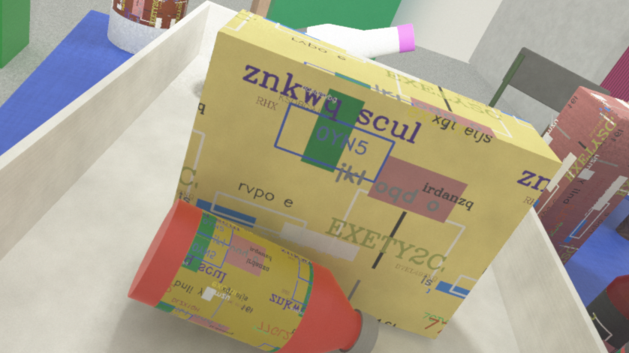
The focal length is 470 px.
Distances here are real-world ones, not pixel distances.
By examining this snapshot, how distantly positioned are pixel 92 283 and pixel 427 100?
0.244 metres

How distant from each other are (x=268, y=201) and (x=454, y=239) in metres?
0.129

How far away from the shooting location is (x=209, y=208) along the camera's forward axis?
1.061 ft

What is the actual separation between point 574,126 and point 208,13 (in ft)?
1.486

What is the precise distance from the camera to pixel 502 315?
0.426m

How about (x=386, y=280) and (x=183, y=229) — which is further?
(x=386, y=280)

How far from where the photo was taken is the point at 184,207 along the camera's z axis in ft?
0.893

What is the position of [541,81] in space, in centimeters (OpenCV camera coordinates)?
(103.7, -43.5, 214.1)

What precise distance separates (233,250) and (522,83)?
87.58 inches

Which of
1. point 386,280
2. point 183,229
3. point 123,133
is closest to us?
point 183,229

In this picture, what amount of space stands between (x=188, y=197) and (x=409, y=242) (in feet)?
0.504

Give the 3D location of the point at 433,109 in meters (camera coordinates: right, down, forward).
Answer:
(0.072, -0.040, 0.284)

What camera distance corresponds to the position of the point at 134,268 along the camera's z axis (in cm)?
32.9

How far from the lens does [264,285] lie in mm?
271

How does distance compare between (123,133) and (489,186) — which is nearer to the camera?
(489,186)

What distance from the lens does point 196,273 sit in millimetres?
257

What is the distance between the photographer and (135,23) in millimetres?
568

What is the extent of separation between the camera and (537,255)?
1.368ft

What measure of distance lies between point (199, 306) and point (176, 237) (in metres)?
0.041

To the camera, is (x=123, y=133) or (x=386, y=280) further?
(x=123, y=133)

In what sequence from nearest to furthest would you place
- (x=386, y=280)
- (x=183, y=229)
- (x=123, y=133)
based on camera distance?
1. (x=183, y=229)
2. (x=386, y=280)
3. (x=123, y=133)

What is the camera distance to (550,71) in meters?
2.109

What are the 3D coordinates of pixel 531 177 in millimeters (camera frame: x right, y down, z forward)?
(136, 1, 293)
